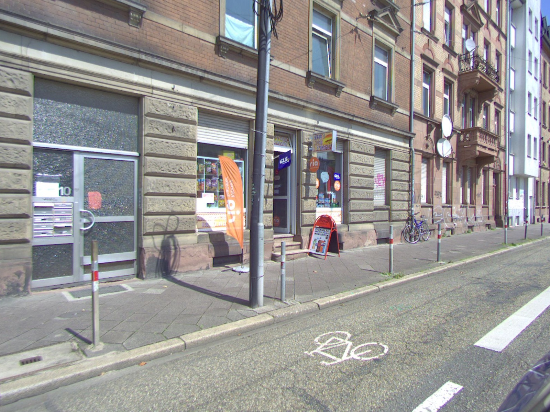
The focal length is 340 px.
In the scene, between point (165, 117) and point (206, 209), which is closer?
point (165, 117)

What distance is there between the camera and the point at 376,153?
12127 mm

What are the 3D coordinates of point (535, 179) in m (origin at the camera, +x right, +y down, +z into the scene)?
(19.87, -2.00, 26.62)

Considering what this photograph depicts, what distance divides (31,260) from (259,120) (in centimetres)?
403

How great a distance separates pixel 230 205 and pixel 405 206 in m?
8.33

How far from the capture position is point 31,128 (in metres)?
5.12

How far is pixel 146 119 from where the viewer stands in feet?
20.8

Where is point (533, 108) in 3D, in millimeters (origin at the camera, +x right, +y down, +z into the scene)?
(17666, -6413, 23748)

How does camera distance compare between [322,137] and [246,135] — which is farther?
[322,137]

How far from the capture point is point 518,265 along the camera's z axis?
8.87 m

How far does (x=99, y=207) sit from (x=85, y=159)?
837 millimetres

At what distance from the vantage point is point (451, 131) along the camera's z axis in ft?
49.5

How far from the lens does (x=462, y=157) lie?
1652 cm

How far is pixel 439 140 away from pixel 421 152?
167cm

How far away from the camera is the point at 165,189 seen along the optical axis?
258 inches

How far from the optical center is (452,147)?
49.2 ft

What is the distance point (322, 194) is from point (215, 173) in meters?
5.36

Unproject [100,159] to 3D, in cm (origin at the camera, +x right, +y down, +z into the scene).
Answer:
(-311, -80, 598)

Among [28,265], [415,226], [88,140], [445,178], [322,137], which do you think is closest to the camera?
[28,265]

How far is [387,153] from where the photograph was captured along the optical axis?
41.0ft

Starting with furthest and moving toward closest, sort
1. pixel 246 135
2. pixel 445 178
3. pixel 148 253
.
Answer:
pixel 445 178 > pixel 246 135 > pixel 148 253

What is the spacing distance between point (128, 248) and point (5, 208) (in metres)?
2.00

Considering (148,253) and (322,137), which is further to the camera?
(322,137)
